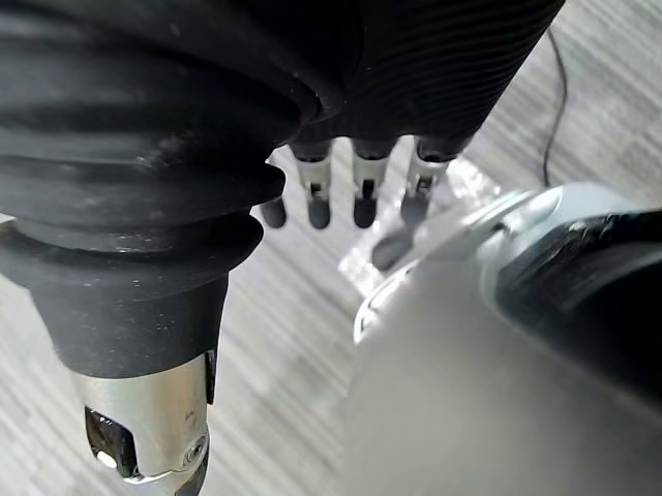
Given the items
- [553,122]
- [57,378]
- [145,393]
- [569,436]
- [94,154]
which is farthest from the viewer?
[57,378]

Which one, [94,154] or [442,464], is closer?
[94,154]

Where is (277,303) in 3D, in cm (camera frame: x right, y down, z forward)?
(-8.6, 8.3, 60.2)

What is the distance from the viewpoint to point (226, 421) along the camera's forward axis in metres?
0.641

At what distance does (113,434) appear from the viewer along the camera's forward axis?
71 mm

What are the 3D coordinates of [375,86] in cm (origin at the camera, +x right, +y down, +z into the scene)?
(1.1, -3.5, 6.2)

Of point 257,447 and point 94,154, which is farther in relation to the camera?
point 257,447

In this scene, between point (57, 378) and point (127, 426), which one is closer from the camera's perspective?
point (127, 426)

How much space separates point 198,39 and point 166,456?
0.086 m

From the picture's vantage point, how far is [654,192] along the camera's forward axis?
47.9cm

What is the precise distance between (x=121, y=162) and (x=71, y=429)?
3.232 feet

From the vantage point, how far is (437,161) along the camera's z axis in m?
0.104

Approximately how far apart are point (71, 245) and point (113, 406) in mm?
41

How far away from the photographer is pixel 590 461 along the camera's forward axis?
12.9 centimetres

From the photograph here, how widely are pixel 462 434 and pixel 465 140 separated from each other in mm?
163

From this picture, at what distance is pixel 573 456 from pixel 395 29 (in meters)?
0.179

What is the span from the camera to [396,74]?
5.9 centimetres

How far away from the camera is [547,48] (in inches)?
19.48

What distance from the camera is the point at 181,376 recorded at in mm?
67

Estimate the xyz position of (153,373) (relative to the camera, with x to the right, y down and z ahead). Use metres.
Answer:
(-0.035, 0.023, 0.064)

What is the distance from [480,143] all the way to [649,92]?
0.263 m

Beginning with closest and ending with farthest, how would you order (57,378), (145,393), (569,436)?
(145,393) < (569,436) < (57,378)

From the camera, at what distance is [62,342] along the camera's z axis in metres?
0.062
